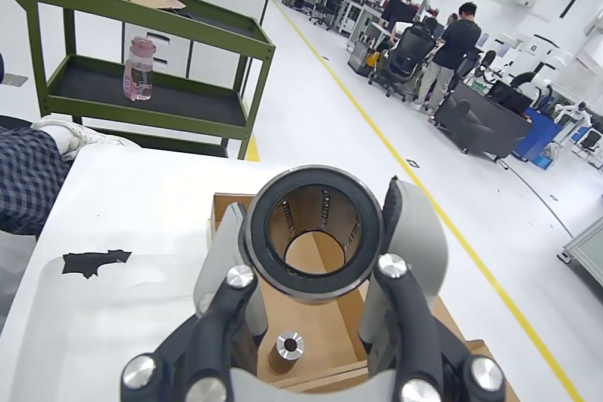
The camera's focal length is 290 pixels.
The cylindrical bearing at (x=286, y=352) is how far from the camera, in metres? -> Its depth is about 0.365 m.
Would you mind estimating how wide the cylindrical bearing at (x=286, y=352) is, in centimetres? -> Looks like 3.7 cm.
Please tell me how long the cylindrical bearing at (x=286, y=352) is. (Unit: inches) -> It measures roughly 2.4 in.
